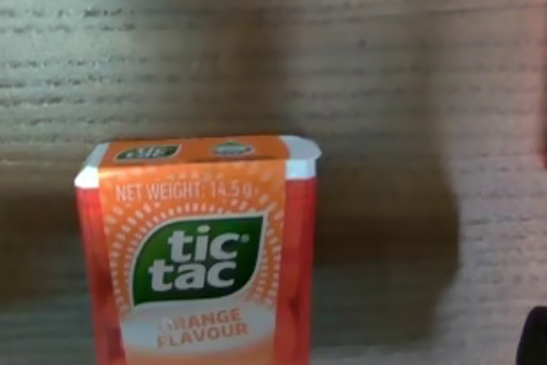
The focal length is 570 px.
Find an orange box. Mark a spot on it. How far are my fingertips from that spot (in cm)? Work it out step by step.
Where the fingertips would meet: pixel (239, 340), depth ≈ 9.6 cm
Orange box: pixel (193, 205), depth ≈ 8.9 cm
Forward = object depth - fingertip depth = 8.9 - 9.6 = -0.7 cm
Right of the fingertips ≈ -0.7 cm
Down from the fingertips ≈ -2.4 cm
Straight-line distance = √(forward² + right² + down²) = √((-0.7)² + (-0.7)² + (-2.4)²) = 2.6 cm
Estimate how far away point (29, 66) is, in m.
0.097
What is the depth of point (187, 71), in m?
0.099
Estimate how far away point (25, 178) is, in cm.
10.1
